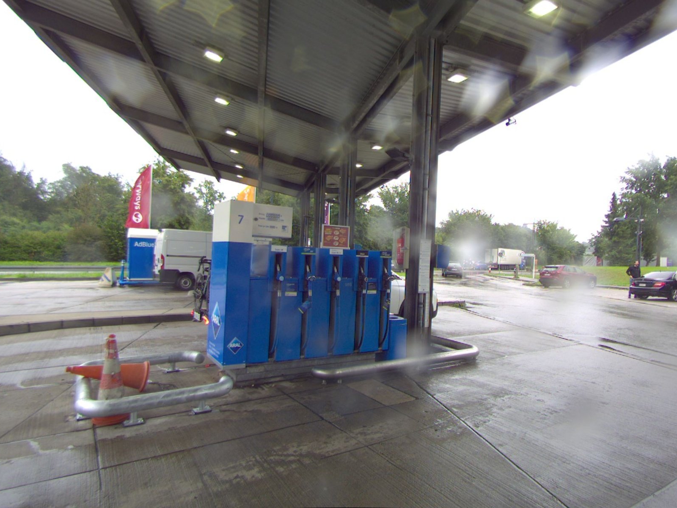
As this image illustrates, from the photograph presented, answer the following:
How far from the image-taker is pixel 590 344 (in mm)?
7139

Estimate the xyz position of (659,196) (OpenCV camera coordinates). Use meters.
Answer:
(37.08, -6.44, 47.29)

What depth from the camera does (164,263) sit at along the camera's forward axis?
667 inches

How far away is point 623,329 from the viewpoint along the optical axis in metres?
9.05

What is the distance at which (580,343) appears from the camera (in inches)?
286

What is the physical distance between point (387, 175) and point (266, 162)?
5.81 m

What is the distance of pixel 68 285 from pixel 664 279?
86.0ft

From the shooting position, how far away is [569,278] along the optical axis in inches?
1173

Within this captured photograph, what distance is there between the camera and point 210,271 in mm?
4809

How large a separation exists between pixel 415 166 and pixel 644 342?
18.1ft

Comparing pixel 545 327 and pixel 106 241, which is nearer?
pixel 545 327

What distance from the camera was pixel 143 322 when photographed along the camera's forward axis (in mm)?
8668

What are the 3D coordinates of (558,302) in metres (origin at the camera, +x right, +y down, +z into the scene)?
(7.80, 1.66, 14.54)

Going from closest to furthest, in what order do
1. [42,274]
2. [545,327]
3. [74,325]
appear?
[74,325] → [545,327] → [42,274]

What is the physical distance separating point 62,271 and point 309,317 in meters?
22.8

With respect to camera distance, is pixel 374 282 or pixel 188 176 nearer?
pixel 374 282

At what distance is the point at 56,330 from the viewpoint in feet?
24.7

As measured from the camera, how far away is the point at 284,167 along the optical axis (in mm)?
20138

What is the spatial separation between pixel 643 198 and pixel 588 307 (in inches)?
1668

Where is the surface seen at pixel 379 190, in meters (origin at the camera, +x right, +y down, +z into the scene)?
(6.20, -9.25, 63.18)

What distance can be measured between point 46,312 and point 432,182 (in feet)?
27.0

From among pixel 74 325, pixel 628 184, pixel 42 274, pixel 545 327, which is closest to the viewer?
pixel 74 325
